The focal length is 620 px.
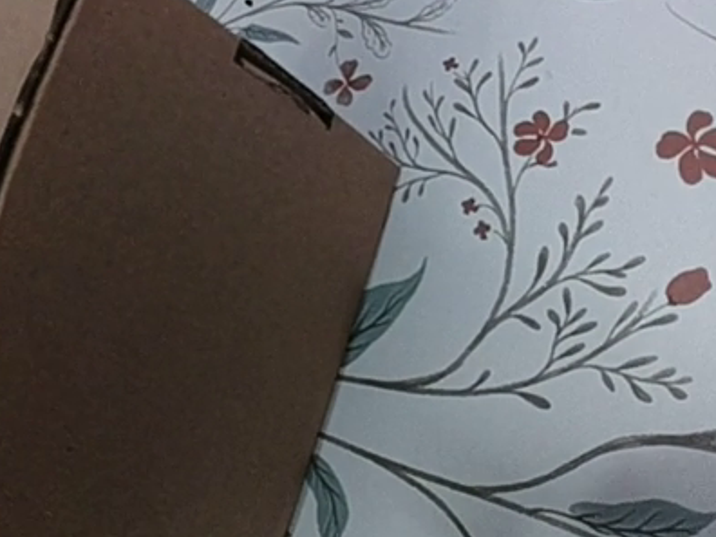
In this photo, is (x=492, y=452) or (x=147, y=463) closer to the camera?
(x=147, y=463)

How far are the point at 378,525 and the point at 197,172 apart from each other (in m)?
0.085

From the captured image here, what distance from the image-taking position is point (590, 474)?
11.0 cm

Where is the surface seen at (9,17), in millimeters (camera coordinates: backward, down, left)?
(-81, -41, 54)

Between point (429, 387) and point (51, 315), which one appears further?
point (429, 387)

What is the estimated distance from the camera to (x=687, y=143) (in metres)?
0.116

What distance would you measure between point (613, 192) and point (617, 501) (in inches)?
2.44

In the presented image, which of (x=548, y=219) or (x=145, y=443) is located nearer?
(x=145, y=443)

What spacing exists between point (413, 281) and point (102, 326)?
0.245 feet

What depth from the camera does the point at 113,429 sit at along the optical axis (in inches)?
3.53

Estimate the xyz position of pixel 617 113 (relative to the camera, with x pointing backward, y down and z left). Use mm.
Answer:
(-125, -34, -57)

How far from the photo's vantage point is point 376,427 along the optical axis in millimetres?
135

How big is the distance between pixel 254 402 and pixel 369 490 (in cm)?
3.6

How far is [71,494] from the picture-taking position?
8.4cm

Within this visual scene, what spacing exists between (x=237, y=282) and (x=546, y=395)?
6.5 cm

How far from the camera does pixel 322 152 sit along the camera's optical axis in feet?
0.404

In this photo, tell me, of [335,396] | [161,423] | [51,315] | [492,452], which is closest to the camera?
[51,315]

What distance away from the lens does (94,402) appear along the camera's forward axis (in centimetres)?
8.6

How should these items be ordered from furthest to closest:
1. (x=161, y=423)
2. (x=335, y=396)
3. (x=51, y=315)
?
(x=335, y=396)
(x=161, y=423)
(x=51, y=315)

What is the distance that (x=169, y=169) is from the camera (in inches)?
3.61

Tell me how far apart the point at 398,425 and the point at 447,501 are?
0.066ft

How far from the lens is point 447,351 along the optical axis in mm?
132

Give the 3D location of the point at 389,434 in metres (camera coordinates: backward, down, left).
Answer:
(-0.133, 0.037, -0.007)
